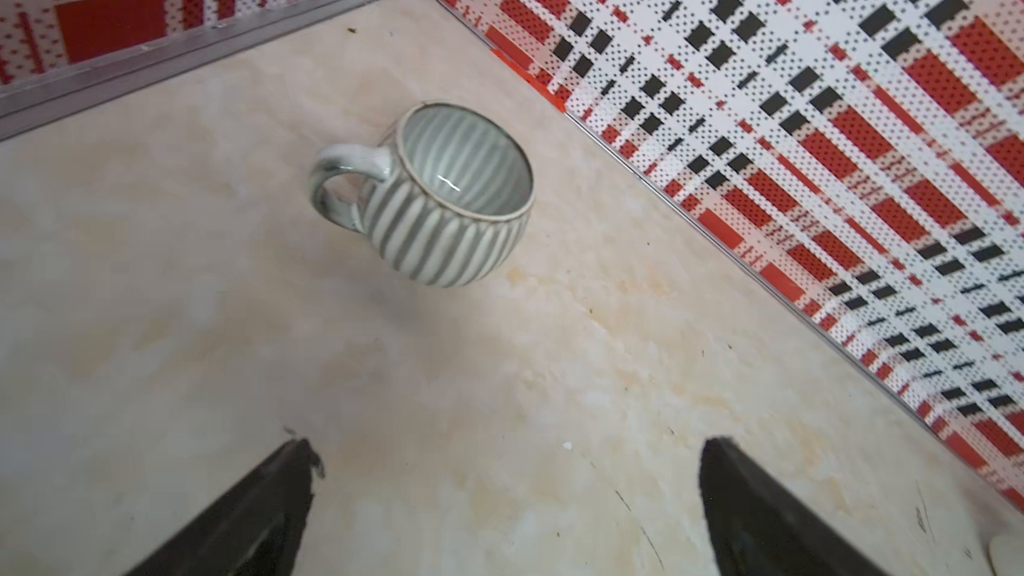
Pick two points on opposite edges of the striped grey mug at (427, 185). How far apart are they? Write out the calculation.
Physical size ≈ 10.1 cm
Edge pixels: (378, 252), (480, 114)
Apparent size = √((480 − 378)² + (252 − 114)²) = 172 px
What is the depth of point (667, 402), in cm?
31.8
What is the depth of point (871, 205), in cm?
47.2
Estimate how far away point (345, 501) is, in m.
0.183
